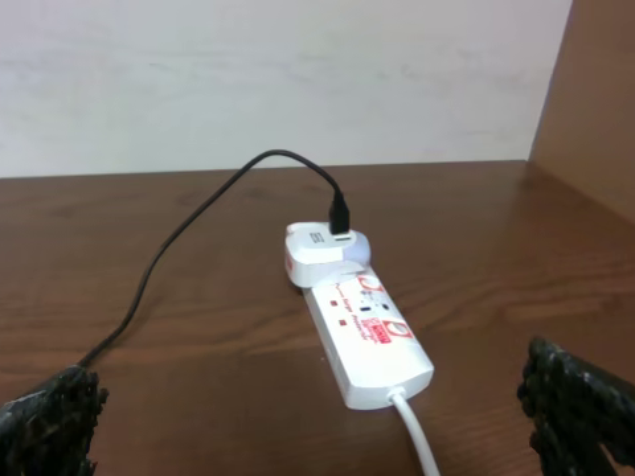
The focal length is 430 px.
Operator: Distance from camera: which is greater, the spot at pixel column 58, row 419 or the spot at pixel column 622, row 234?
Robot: the spot at pixel column 622, row 234
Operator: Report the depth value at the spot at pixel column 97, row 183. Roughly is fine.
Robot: 55 cm
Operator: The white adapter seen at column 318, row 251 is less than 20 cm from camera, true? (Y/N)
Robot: N
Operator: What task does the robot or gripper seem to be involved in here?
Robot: Plugging in or unplugging a cable
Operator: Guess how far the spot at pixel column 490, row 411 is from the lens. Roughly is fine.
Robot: 30 cm
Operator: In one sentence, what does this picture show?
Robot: A white power strip with a white adapter plugged into it and a black cable connected to the adapter, all on a brown wooden surface.
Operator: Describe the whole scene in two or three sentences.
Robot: A white power strip with red markings lies on a brown wood-grain surface, with its white cord running toward the bottom of the view. A white adapter sits at its far end, and a black cable rises from the adapter and curves down to the left. Dark gripper fingers show at the lower left and right edges, and a pale wall stands behind.
